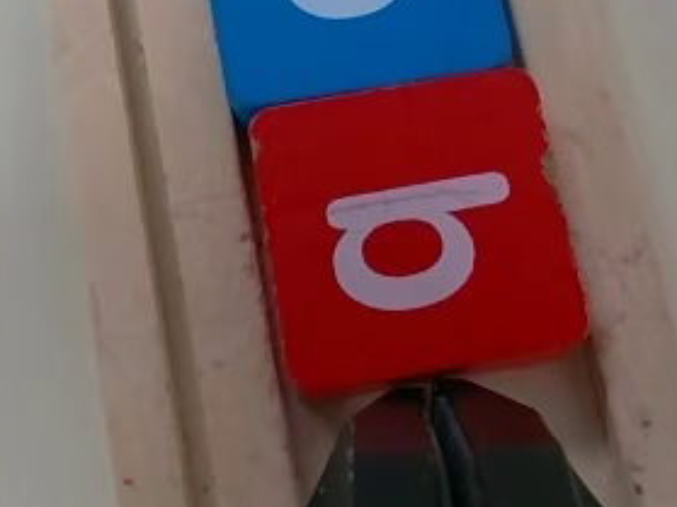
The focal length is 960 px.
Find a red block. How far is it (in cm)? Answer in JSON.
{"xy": [421, 253], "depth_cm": 9.4}
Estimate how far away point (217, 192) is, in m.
0.103
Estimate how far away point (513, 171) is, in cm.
9.5
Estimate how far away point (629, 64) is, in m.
0.116
